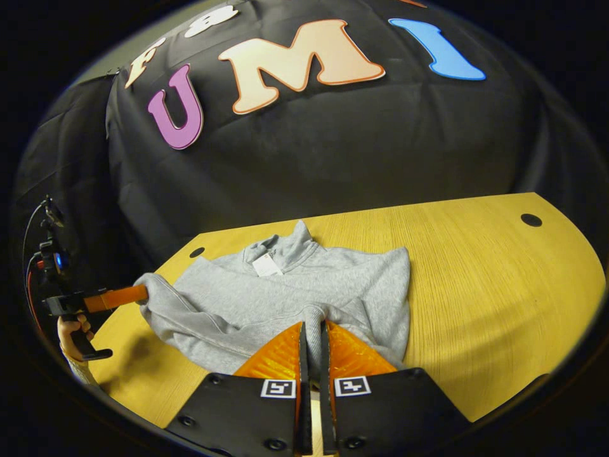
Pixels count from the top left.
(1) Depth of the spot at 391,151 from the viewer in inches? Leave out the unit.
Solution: 15.6
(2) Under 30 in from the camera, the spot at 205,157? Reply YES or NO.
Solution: YES
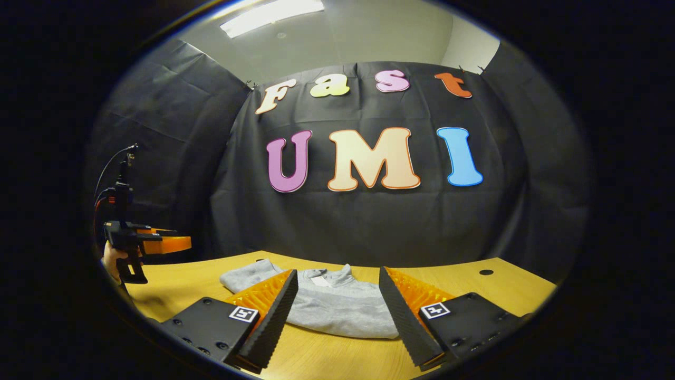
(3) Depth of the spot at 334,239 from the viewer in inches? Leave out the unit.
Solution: 26.6
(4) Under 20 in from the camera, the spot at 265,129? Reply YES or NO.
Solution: NO
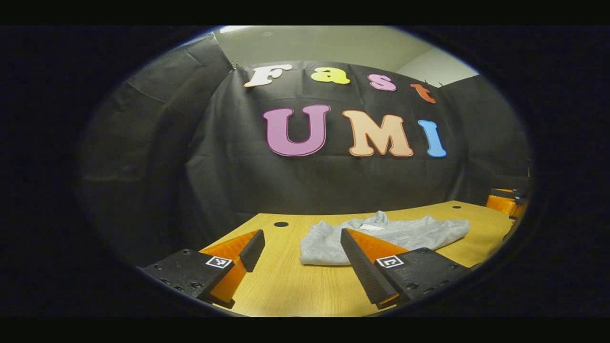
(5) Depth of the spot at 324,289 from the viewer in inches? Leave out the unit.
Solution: 7.3
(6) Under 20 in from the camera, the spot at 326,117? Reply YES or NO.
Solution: NO
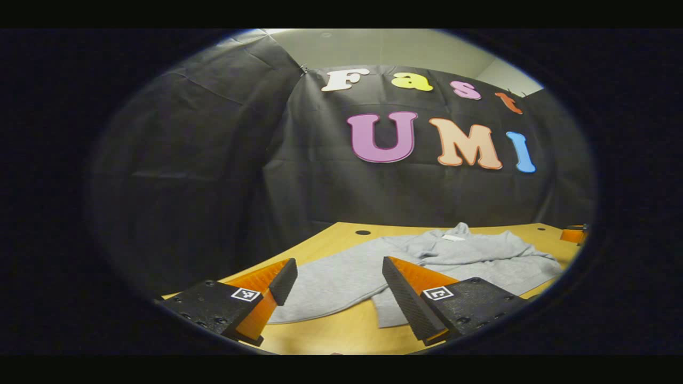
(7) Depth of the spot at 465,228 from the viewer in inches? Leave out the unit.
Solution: 19.4
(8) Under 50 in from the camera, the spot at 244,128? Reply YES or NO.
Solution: YES
